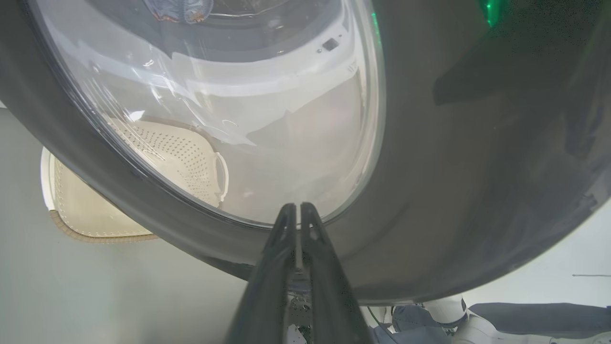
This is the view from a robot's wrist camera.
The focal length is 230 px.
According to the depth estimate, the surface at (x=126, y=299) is 46.2 cm from the camera.
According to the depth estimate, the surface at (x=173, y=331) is 49.5 cm from the camera.
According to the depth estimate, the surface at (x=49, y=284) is 38.8 cm from the camera.
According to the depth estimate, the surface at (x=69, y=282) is 40.8 cm from the camera.
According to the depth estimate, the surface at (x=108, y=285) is 44.8 cm from the camera.
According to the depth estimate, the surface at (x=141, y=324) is 46.3 cm from the camera.
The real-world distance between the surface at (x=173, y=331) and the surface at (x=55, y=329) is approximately 20.2 cm.
